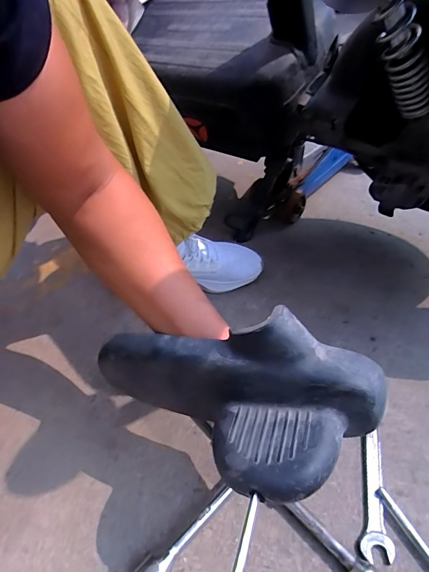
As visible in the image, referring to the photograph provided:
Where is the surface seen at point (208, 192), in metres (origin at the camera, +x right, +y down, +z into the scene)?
(-0.008, -0.121, 0.474)

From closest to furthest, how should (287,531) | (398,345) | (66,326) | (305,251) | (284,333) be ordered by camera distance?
(284,333) → (287,531) → (398,345) → (66,326) → (305,251)

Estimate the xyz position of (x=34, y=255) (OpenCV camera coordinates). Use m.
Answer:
(-0.357, -0.060, 0.728)

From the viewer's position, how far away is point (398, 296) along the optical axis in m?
0.631

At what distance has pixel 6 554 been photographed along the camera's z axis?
40.7cm

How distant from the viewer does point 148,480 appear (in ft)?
1.499

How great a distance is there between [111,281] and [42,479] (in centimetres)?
28.7

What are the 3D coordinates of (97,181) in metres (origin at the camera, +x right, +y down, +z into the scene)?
(-0.106, -0.094, 0.330)

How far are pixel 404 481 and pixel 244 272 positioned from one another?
0.372 m

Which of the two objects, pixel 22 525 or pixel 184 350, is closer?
pixel 184 350

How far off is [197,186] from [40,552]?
18.18 inches

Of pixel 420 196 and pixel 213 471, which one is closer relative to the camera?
pixel 213 471

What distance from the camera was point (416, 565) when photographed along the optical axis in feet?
1.262

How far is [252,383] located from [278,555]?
233mm

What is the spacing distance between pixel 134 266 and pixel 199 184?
0.559 ft

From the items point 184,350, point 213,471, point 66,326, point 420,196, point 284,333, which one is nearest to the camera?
point 284,333

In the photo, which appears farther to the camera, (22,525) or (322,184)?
(322,184)

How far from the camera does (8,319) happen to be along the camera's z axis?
634 mm

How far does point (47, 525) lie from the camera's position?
426 mm

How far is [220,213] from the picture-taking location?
772 millimetres

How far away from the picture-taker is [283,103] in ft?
1.938

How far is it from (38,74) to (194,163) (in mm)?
244

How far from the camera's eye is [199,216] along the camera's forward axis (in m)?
0.479
